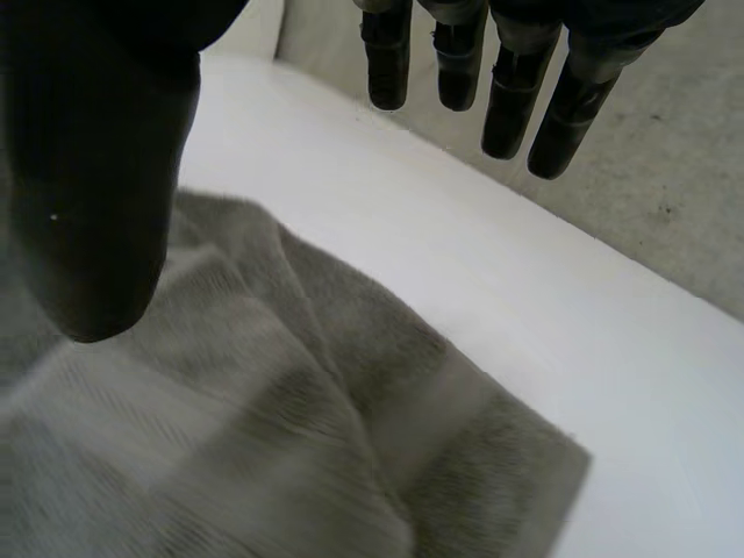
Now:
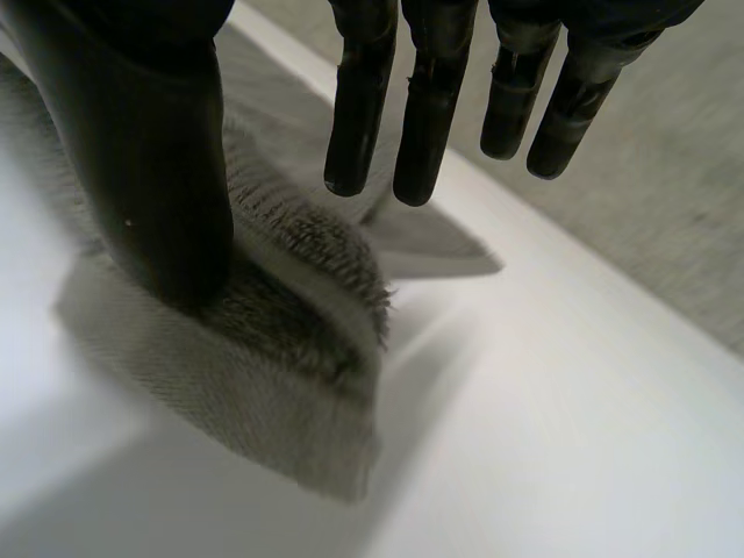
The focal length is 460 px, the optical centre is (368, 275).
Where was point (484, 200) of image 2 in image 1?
[604, 276]
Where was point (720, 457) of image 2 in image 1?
out of view
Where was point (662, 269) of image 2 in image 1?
out of view
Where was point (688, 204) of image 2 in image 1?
out of view
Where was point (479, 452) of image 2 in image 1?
out of view
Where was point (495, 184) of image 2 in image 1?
[614, 251]
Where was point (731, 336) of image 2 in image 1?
out of view
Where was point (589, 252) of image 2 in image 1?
[732, 320]
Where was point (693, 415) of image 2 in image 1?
out of view
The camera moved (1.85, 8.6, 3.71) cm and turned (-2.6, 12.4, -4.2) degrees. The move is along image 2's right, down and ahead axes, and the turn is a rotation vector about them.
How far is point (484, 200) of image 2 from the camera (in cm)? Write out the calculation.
Same point in image 1: (604, 276)
Lens distortion: small
Without the rotation = (604, 276) rotated by (2.6, -12.4, 4.2) degrees = (489, 268)
Disparity in y = 268 - 200 = 68 px
Pixels from centre = 268 - 275 = -7 px
Depth = (focal length * move down - pixels from centre * move ahead) / disparity = (460 * 8.6 - (-7) * 3.71) / 68 = (3956 - (-25.97)) / 68 = 3981.97 / 68 = 58.6 cm
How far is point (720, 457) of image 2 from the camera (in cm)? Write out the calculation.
Same point in image 1: out of view, so can't triangulate
Depth by eye: about 40.0 cm
